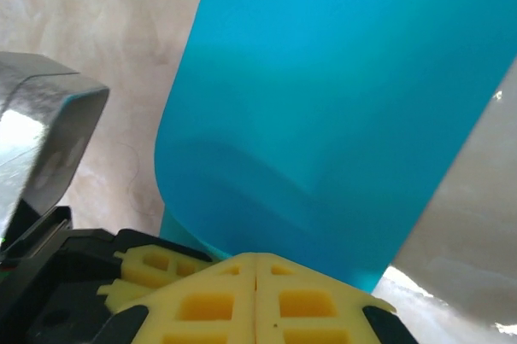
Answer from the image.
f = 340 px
Prompt: Looking down from my wrist, is the shiny grey block at (x=33, y=131) off to my left? Answer yes or no.
Response: yes

Prompt: How far above or below the gripper's pointing line is the shiny grey block at (x=33, y=131) in the wrist camera image?
Response: up: 4.3 centimeters

